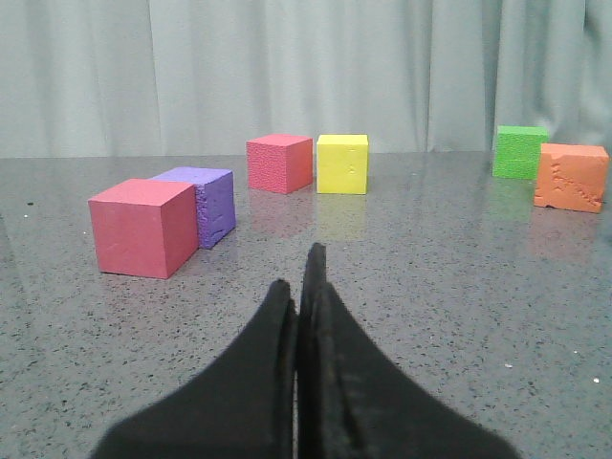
- Were the photo reflected across its vertical midline, where would the pink cube at (143,219) end up, right or left?
[a] right [b] left
- a
- Suppose two grippers wait at opposite side edges of the image. Which one, right or left, has the longer reach to the pink cube at (143,219)?
[a] left [b] right
- b
